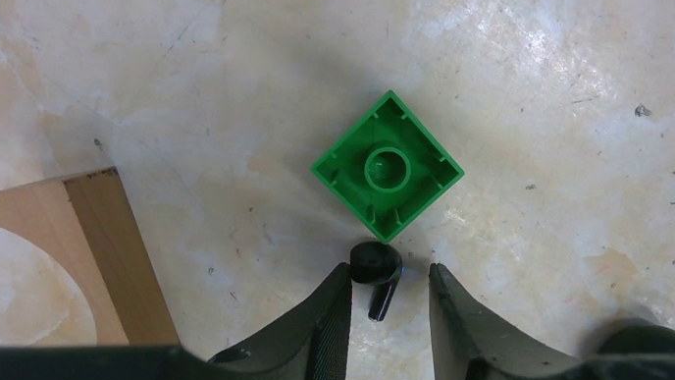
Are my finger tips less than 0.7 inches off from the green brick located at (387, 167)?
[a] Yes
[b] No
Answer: b
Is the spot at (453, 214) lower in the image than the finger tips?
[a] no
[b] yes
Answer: a
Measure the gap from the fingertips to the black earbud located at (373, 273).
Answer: 0.8 centimeters
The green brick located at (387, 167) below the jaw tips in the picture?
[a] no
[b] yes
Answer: a
